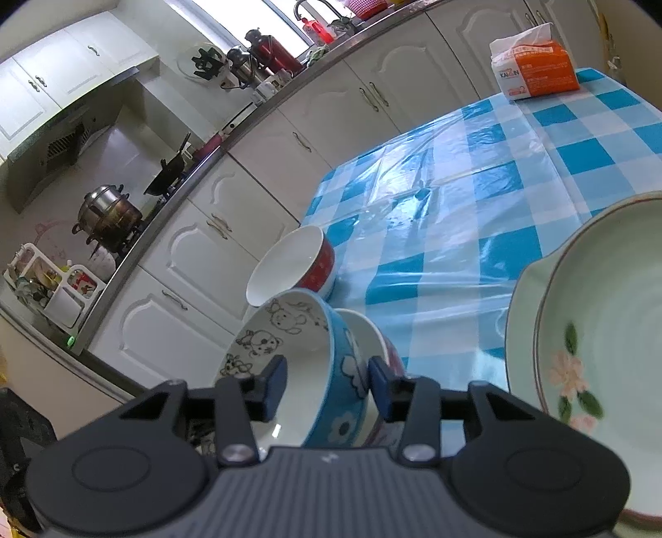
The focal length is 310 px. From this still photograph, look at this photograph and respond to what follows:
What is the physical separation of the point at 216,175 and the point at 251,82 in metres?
0.58

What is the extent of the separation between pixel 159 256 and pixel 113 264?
19.1cm

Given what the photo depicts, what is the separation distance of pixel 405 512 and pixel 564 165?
305 millimetres

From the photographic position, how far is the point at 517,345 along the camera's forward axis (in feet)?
0.41

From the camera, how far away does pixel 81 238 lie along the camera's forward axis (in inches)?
43.25

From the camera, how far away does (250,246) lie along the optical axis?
139.8 centimetres

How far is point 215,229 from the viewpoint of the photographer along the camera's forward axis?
1.26 m

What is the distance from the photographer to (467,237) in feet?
0.79

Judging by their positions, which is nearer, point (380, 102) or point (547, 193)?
point (547, 193)

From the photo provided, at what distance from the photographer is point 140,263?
0.97 m

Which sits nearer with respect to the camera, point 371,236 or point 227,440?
point 227,440

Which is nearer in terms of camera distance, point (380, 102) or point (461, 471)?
point (461, 471)

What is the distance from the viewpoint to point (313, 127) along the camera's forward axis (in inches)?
47.21

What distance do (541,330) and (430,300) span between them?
0.11 m

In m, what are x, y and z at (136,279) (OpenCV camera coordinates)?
(-0.697, -0.042, 0.951)

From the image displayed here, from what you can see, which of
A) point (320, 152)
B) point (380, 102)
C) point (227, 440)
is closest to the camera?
point (227, 440)

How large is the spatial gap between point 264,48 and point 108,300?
136.4 centimetres

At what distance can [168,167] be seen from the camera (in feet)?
4.13

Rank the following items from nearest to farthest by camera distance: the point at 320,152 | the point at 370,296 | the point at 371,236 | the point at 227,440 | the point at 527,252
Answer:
1. the point at 227,440
2. the point at 527,252
3. the point at 370,296
4. the point at 371,236
5. the point at 320,152

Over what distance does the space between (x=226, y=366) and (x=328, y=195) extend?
0.38 m

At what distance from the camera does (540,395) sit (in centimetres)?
10.5

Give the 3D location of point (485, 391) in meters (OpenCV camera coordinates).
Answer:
(0.046, 0.029, 0.080)

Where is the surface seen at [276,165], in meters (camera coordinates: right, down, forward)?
(-0.261, -0.613, 1.395)
